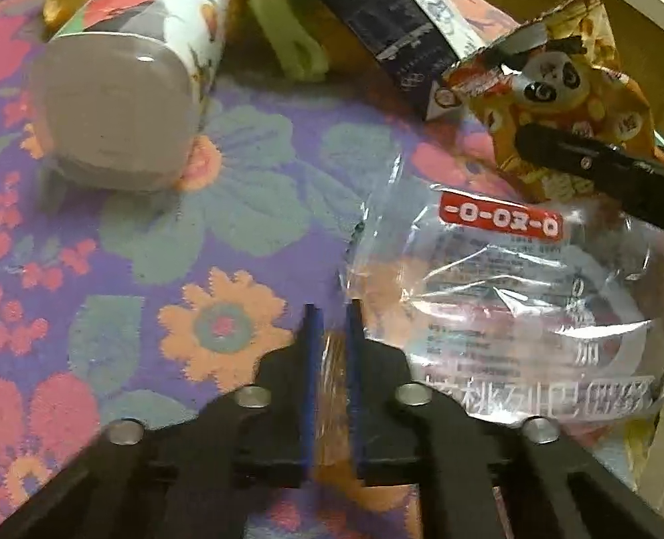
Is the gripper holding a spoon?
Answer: No, there is no spoon in the gripper.
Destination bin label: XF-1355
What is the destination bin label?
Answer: The destination bin label is XF-1355.
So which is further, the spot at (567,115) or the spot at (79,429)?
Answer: spot at (567,115)
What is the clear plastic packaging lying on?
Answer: It is lying on a colorful floral cloth.
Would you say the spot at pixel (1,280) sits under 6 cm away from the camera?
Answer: nope
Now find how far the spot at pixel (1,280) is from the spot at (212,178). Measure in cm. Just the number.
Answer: 9.3
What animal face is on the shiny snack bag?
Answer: The shiny snack bag has a cartoon panda face on it.
